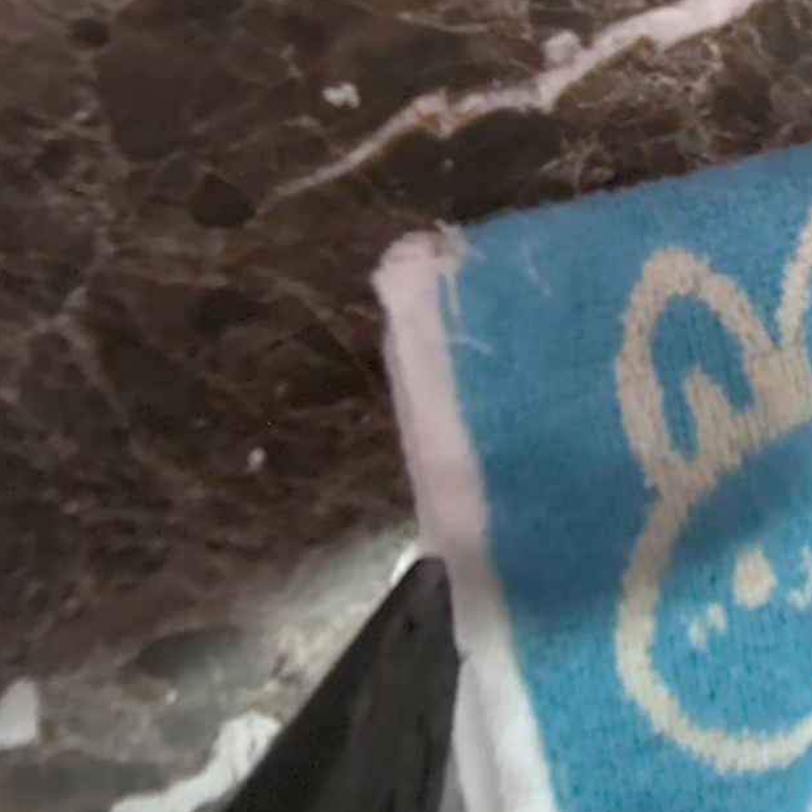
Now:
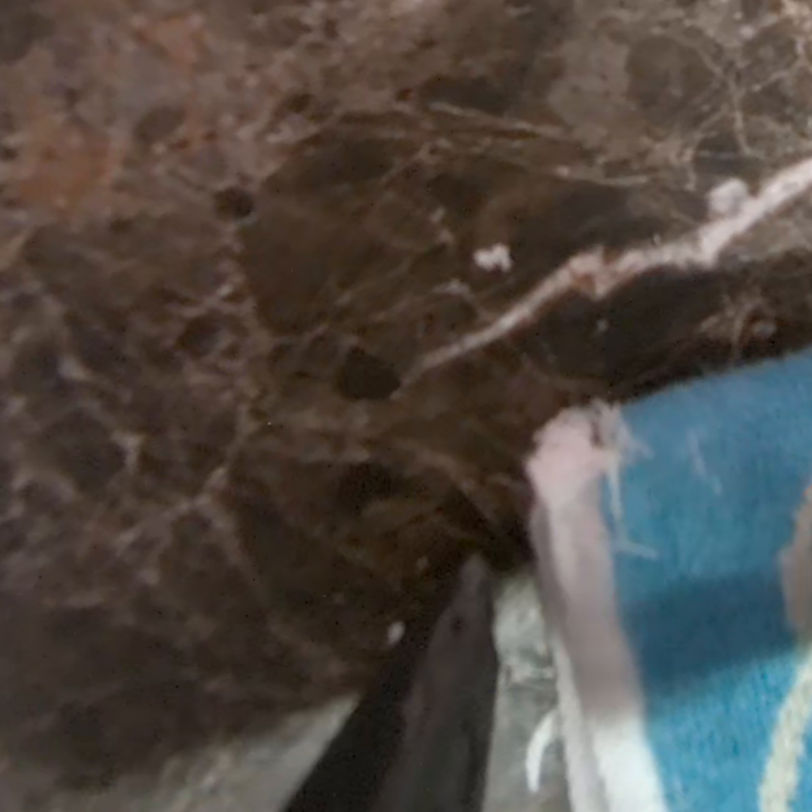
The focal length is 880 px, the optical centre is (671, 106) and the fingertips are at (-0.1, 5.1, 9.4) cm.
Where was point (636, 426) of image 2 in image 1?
[473, 239]
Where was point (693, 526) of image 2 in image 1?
[526, 327]
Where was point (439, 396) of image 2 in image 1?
[292, 225]
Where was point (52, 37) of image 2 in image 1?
out of view
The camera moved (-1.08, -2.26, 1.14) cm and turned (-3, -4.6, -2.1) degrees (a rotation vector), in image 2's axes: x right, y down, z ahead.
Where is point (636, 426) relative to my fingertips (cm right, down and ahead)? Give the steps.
Match in image 1: (473, 239)
Lens distortion: small
Without the rotation = (473, 239) rotated by (3, 4.6, 2.1) degrees = (543, 185)
Parallax in y = 185 - 426 = -241 px
Pixels from centre = 185 - 106 = 79 px
Depth = (focal length * move down - pixels from centre * move ahead) / parallax = (880 * (-2.26) - 79 * 1.14) / (-241) = (-1988.8 - 90.06) / (-241) = -2078.86 / (-241) = 8.6 cm
Right of the camera: about -0.3 cm
Down from the camera: about 2.9 cm
From the fingertips = (right, down, depth) - fingertips = (-0.3, 2.9, 8.6) - (-0.1, 5.1, 9.4) = (-0.2, -2.2, -0.8) cm
Would the fingertips close on that exact spot? no
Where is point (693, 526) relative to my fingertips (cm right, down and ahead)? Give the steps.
Match in image 1: (526, 327)
Lens distortion: small
Without the rotation = (526, 327) rotated by (3, 4.6, 2.1) degrees = (592, 273)
Parallax in y = 273 - 526 = -253 px
Pixels from centre = 273 - 106 = 167 px
Depth = (focal length * move down - pixels from centre * move ahead) / parallax = (880 * (-2.26) - 167 * 1.14) / (-253) = (-1988.8 - 190.38) / (-253) = -2179.18 / (-253) = 8.6 cm
Right of the camera: about 0.2 cm
Down from the camera: about 3.9 cm
From the fingertips = (right, down, depth) - fingertips = (0.2, 3.9, 8.6) - (-0.1, 5.1, 9.4) = (0.3, -1.2, -0.8) cm
Would the fingertips close on that exact spot? maybe
